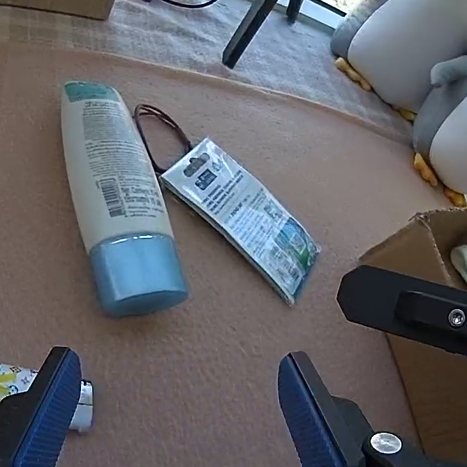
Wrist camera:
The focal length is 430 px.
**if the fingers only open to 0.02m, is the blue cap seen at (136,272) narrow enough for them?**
No.

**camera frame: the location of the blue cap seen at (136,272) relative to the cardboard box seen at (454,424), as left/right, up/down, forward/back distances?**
Left 0.197m; up 0.104m; back 0.031m.

